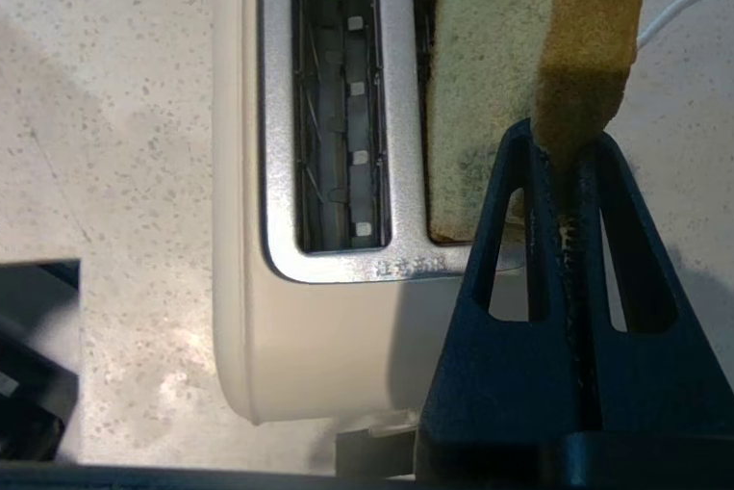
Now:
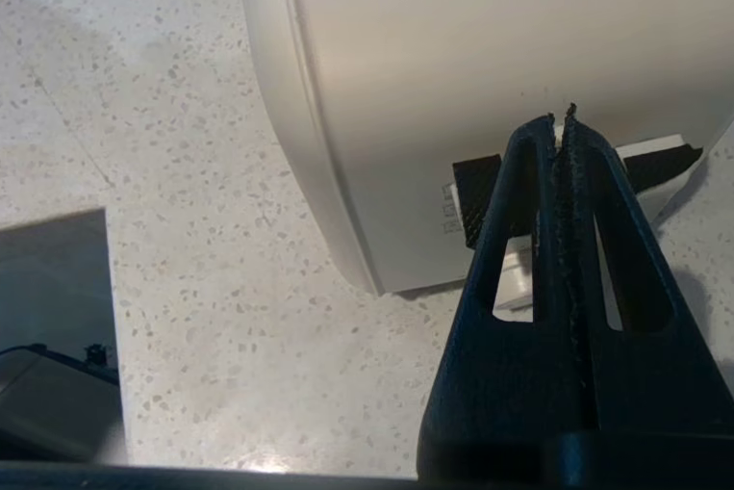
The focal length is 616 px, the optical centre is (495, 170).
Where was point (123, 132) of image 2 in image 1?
[103, 192]
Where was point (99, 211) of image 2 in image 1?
[76, 261]
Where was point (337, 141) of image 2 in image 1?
[263, 411]
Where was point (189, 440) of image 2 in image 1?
[129, 457]
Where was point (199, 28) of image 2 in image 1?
[180, 105]
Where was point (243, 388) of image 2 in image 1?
[176, 423]
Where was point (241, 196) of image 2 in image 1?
[196, 266]
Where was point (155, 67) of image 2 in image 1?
[137, 137]
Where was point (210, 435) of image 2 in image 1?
[145, 456]
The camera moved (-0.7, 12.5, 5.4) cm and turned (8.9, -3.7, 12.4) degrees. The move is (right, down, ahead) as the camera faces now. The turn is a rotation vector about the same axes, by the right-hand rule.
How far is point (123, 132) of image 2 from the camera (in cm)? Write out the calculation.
Same point in image 1: (103, 192)
Lens distortion: small
Corrected for the turn = (103, 192) rotated by (-8.9, 3.7, -12.4) degrees = (170, 365)
Shift in y = 365 - 132 = 233 px
Pixels from centre = 365 - 170 = 195 px
Depth = (focal length · move down - pixels from centre · move ahead) / shift = (616 · 12.5 - 195 · 5.4) / 233 = (7700 - 1053) / 233 = 6647 / 233 = 28.5 cm
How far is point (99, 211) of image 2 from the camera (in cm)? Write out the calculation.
Same point in image 1: (76, 261)
Lens distortion: small
Corrected for the turn = (76, 261) rotated by (-8.9, 3.7, -12.4) degrees = (153, 441)
Shift in y = 441 - 211 = 230 px
Pixels from centre = 441 - 170 = 271 px
Depth = (focal length · move down - pixels from centre · move ahead) / shift = (616 · 12.5 - 271 · 5.4) / 230 = (7700 - 1463.4) / 230 = 6236.6 / 230 = 27.1 cm
